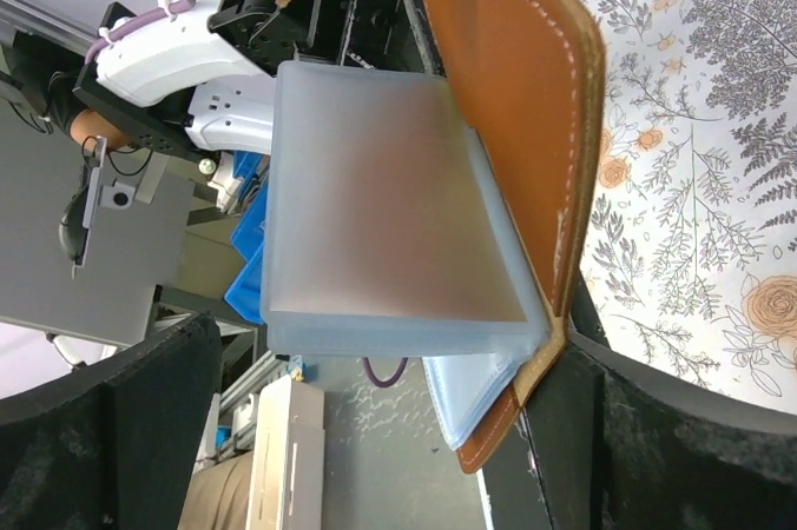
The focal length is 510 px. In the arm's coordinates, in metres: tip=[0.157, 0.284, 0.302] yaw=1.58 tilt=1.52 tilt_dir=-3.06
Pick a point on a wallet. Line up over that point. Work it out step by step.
Wallet: pixel (519, 41)
Where the gripper would land: (789, 452)
Offset right in the picture: about 0.075 m, after correcting for the viewing angle (in raw pixels, the point is left of the landing spot)
Offset up in the picture: about 0.029 m
Picture right, in the arm's axes = (cos(yaw), sin(yaw)) = (cos(1.58), sin(1.58)) = (-0.009, 1.000)
Picture up, in the arm's axes = (-sin(yaw), cos(yaw)) = (-1.000, -0.009)
Move = offset right * picture right + offset up * picture up = 0.075 * (-0.009, 1.000) + 0.029 * (-1.000, -0.009) = (-0.030, 0.075) m
Goal = tip + move = (0.157, 0.284) + (-0.030, 0.075) = (0.127, 0.359) m
Distance to move = sqrt((-0.030)^2 + 0.075^2) = 0.081 m
Already lined up (within 0.02 m)? 0.081 >= 0.02, so no
